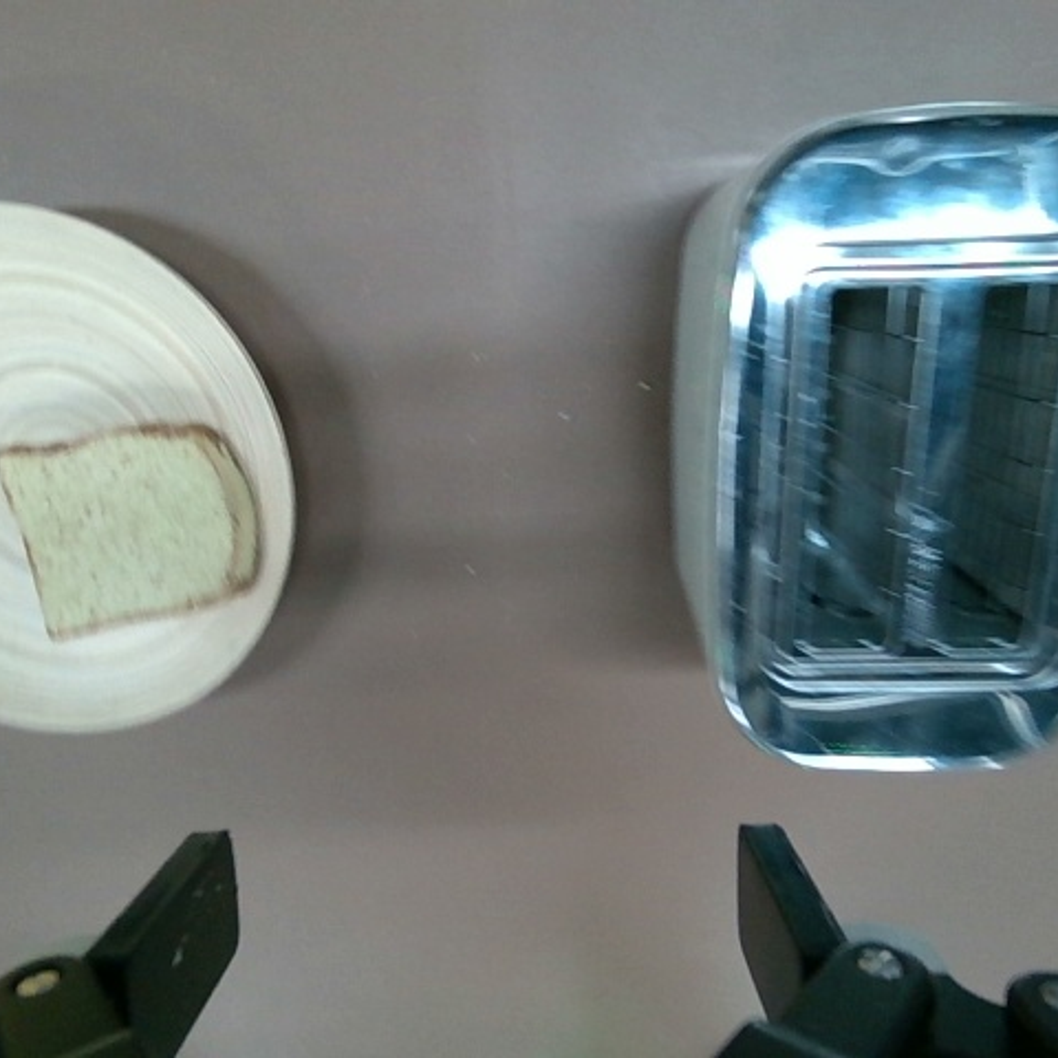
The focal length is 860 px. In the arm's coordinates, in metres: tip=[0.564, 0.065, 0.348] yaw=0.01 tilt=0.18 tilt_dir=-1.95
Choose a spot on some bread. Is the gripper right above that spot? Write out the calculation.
Bread: at (137, 519)
Spot straight below the gripper: (559, 467)
Error right in the image ≈ -0.237 m
Error up in the image ≈ -0.022 m
Image right, in the arm's axes = (cos(yaw), sin(yaw)) = (cos(0.01), sin(0.01)) = (1.000, 0.010)
Image up, in the arm's axes = (-sin(yaw), cos(yaw)) = (-0.010, 1.000)
Move = error right × image right + error up × image up = -0.237 × (1.000, 0.010) + (-0.022) × (-0.010, 1.000) = (-0.237, -0.024) m
Target = tip + move = (0.564, 0.065) + (-0.237, -0.024) = (0.327, 0.041) m
Distance to move = √((-0.237)² + (-0.024)²) = 0.238 m
Lined up (within 0.02 m)? 0.238 ≥ 0.02, so no
